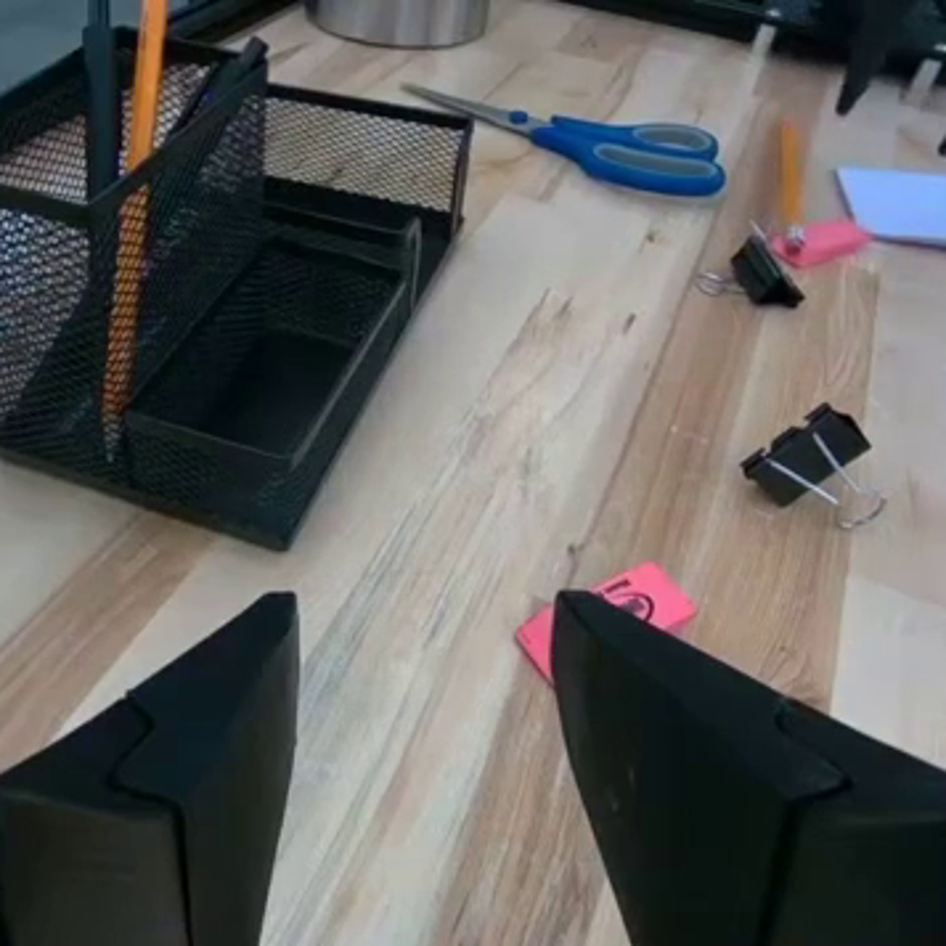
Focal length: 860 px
How far should the hand move laterally to line up with the organizer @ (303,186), in cm?
=> left 3.4
How far should the hand move laterally to line up with the orange pencil @ (149,54), in cm?
=> left 7.2
How far should the hand move laterally to line up with the clip @ (814,449), in cm?
=> right 13.6
How far should the hand move laterally to line up with the pink eraser @ (661,600), in cm?
=> right 7.8
How far should the hand move laterally to line up with the scissors, in cm?
=> right 14.1
How much approach distance remains between the fingertips and the clip @ (814,449), in cm?
=> 16.2
